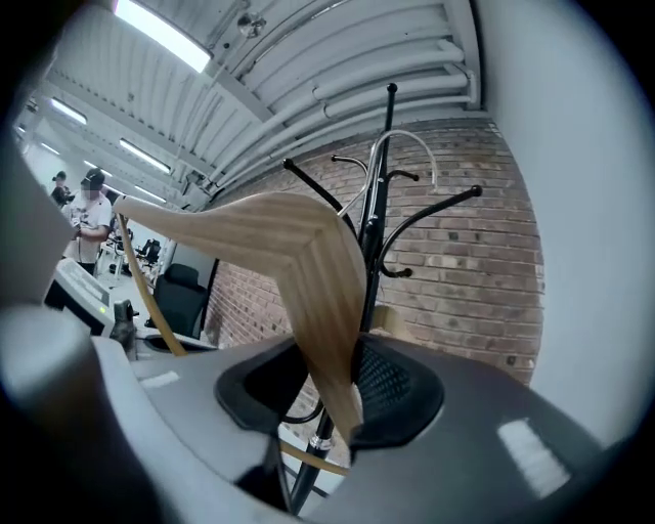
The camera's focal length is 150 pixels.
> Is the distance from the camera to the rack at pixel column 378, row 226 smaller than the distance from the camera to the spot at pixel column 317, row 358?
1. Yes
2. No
2
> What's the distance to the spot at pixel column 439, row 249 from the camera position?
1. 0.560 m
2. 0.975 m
1
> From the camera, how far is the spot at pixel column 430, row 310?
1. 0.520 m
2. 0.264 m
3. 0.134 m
1
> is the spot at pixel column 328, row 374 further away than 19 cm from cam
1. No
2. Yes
1
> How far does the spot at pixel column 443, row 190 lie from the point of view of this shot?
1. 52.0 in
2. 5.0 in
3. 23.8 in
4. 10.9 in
3
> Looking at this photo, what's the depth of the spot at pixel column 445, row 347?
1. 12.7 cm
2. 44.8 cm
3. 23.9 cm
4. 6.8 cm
2
